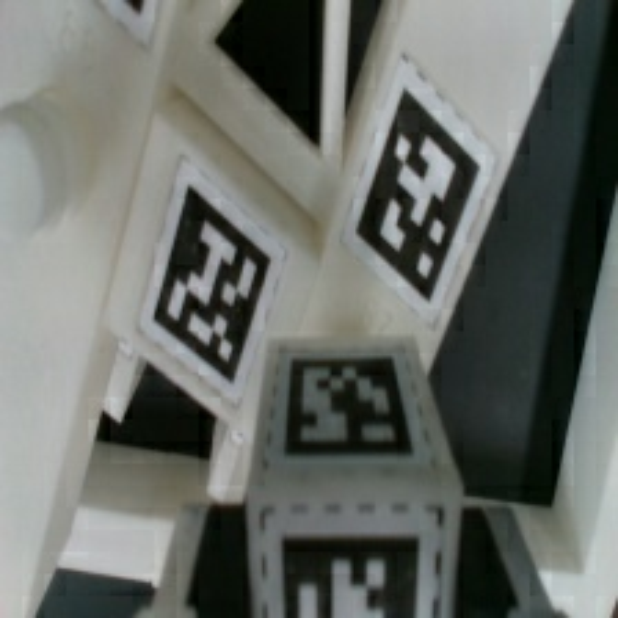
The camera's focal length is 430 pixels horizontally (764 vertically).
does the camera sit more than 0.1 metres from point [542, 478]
yes
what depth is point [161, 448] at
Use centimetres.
approx. 21.8 centimetres
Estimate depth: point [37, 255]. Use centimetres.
approx. 9.6 centimetres
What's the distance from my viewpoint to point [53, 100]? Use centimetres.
approx. 8.6 centimetres
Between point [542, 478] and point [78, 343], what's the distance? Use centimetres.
approx. 22.0 centimetres
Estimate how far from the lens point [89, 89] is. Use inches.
approx. 3.5 inches
